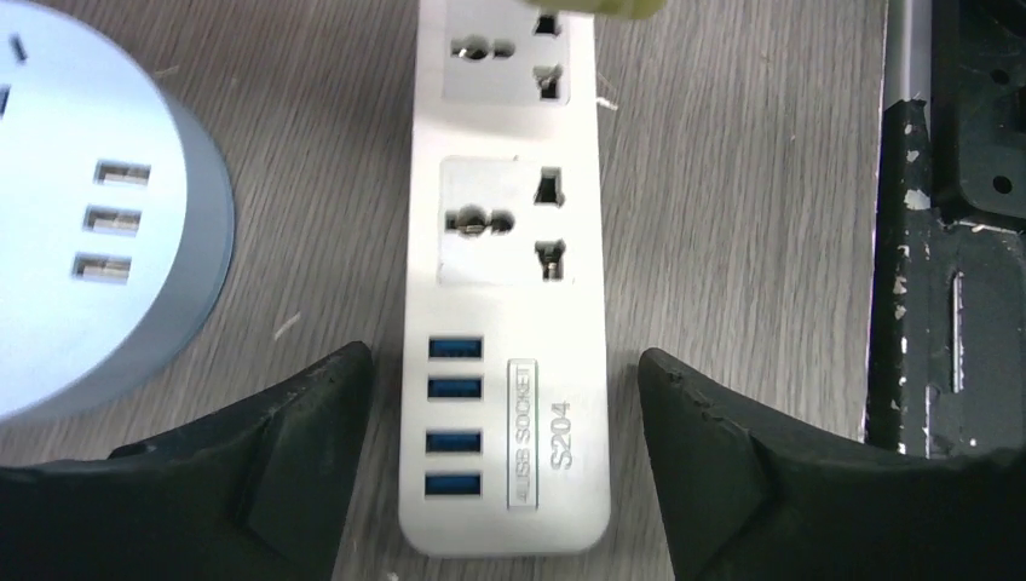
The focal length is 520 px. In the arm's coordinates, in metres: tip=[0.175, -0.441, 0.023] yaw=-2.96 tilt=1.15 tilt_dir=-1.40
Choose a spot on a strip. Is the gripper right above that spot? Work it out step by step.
Strip: at (508, 242)
Going straight down, the gripper lands at: (503, 356)
Offset right in the picture ~ 0.001 m
Offset up in the picture ~ 0.024 m
Picture right, in the arm's axes = (cos(yaw), sin(yaw)) = (cos(-2.96), sin(-2.96)) = (-0.984, -0.181)
Picture up, in the arm's axes = (-sin(yaw), cos(yaw)) = (0.181, -0.984)
Move = offset right * picture right + offset up * picture up = 0.001 * (-0.984, -0.181) + 0.024 * (0.181, -0.984) = (0.003, -0.024) m
Goal = tip + move = (0.175, -0.441) + (0.003, -0.024) = (0.178, -0.465) m
Distance to move = sqrt(0.003**2 + (-0.024)**2) = 0.024 m
Lined up (within 0.02 m)? 0.024 >= 0.02, so no
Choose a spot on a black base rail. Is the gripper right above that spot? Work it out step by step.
Black base rail: at (945, 242)
Going straight down, the gripper lands at: (503, 356)
Offset right in the picture ~ 0.146 m
Offset up in the picture ~ 0.039 m
Picture right, in the arm's axes = (cos(yaw), sin(yaw)) = (cos(-2.96), sin(-2.96)) = (-0.984, -0.181)
Picture up, in the arm's axes = (-sin(yaw), cos(yaw)) = (0.181, -0.984)
Move = offset right * picture right + offset up * picture up = 0.146 * (-0.984, -0.181) + 0.039 * (0.181, -0.984) = (-0.137, -0.065) m
Goal = tip + move = (0.175, -0.441) + (-0.137, -0.065) = (0.038, -0.506) m
Distance to move = sqrt((-0.137)**2 + (-0.065)**2) = 0.152 m
Lined up (within 0.02 m)? 0.152 >= 0.02, so no
